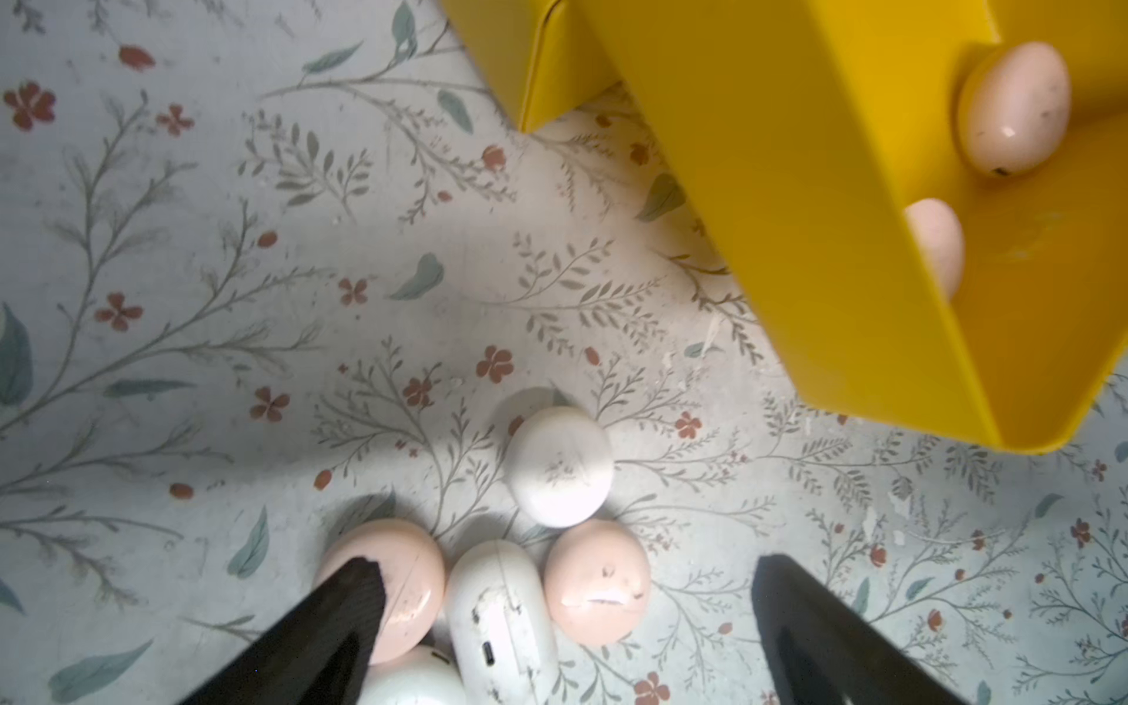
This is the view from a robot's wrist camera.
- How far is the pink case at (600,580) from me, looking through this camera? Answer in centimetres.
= 16.9
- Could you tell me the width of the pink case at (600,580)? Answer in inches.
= 1.9
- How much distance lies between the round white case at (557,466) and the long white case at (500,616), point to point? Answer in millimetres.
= 58
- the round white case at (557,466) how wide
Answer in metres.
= 0.048
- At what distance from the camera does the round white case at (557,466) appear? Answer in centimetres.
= 16.7
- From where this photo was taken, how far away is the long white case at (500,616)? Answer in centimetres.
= 15.6
